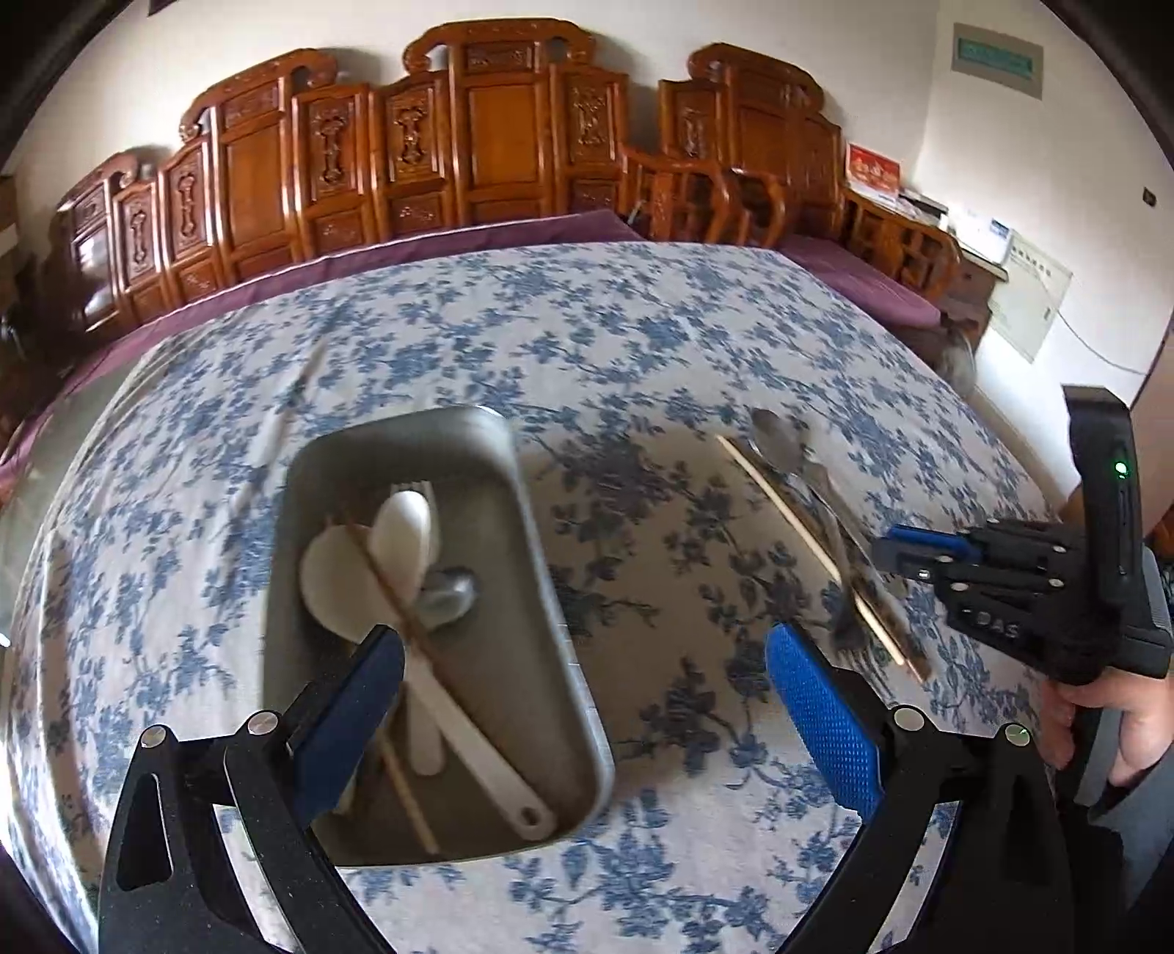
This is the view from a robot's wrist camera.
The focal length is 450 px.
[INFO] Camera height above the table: 199 mm
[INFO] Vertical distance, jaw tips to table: 77 mm
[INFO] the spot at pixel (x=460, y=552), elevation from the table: 0 mm
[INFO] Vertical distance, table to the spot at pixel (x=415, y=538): 29 mm
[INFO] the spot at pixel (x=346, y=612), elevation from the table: 25 mm
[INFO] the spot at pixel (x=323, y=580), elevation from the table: 32 mm
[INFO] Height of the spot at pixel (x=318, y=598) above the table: 32 mm
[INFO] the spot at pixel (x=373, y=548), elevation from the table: 25 mm
